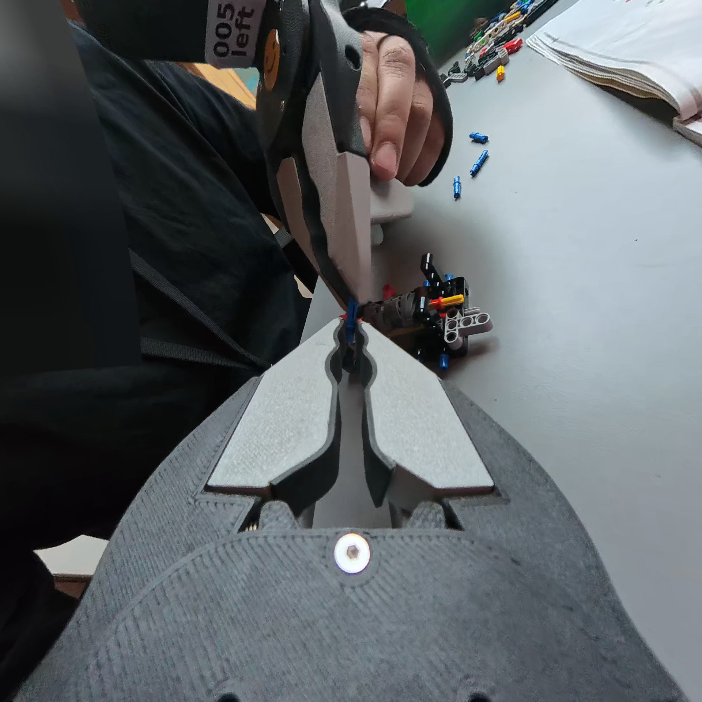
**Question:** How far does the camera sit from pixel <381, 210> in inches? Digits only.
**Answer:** 6

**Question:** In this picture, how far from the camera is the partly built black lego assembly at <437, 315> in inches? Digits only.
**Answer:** 7

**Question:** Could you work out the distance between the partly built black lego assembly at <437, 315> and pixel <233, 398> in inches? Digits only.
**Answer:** 5

